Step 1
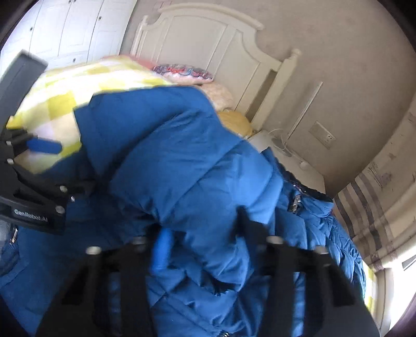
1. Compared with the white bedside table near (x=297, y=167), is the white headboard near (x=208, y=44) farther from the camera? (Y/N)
Y
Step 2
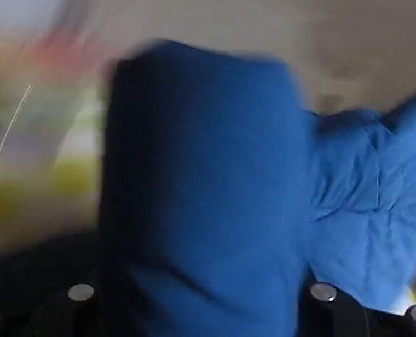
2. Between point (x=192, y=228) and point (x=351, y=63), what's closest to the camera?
point (x=192, y=228)
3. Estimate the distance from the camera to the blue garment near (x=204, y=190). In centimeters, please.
7.3
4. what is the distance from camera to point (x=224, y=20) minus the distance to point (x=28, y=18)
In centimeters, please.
-47.1
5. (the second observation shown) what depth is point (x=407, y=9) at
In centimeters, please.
101.2
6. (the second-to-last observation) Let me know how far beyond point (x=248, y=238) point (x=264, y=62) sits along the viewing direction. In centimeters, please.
65.4
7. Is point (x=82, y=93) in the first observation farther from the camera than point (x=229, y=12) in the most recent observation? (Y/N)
N
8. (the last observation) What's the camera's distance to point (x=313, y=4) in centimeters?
120.3
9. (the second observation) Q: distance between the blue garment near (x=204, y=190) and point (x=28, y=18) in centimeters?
234.2
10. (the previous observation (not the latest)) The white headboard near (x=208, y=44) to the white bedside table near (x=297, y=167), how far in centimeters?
96.8
